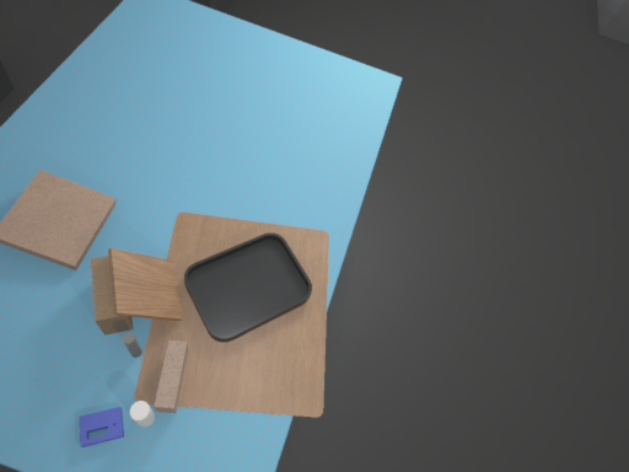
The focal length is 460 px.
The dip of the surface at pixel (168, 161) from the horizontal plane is 0°.
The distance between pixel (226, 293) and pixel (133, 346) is 209 mm.
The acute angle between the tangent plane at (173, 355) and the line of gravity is 90°.
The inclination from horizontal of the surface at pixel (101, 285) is 0°.
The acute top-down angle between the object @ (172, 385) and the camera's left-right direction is 87°.
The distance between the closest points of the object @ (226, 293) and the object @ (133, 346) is 121 mm.
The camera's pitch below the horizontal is 58°.
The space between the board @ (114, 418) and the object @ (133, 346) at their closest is 90 mm.
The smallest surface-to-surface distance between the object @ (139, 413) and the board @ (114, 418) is 22 mm.
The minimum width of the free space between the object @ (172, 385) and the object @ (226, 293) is 47 mm.
